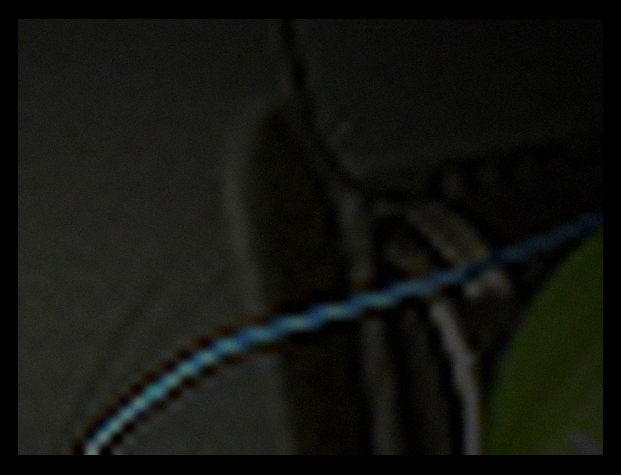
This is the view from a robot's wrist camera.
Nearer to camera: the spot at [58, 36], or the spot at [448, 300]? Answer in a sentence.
Checking the spot at [58, 36] against the spot at [448, 300], the one with less depth is the spot at [448, 300].
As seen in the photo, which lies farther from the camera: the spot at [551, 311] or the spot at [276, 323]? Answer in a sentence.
For the spot at [551, 311] versus the spot at [276, 323], the deeper object is the spot at [276, 323].
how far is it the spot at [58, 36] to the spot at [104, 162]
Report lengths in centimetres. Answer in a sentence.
The direct distance between the spot at [58, 36] and the spot at [104, 162] works out to 5.4 cm.
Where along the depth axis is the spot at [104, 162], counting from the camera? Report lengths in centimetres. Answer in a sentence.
The spot at [104, 162] is at a depth of 40.6 cm.
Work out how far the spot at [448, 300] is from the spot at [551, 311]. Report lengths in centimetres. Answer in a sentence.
The segment joining the spot at [448, 300] and the spot at [551, 311] has a length of 21.3 cm.
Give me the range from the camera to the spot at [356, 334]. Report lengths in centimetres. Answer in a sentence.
In this image, the depth of the spot at [356, 334] is roughly 38.3 cm.
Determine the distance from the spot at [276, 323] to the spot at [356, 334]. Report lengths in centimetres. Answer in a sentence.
A string stretched from the spot at [276, 323] to the spot at [356, 334] would measure 3.5 cm.
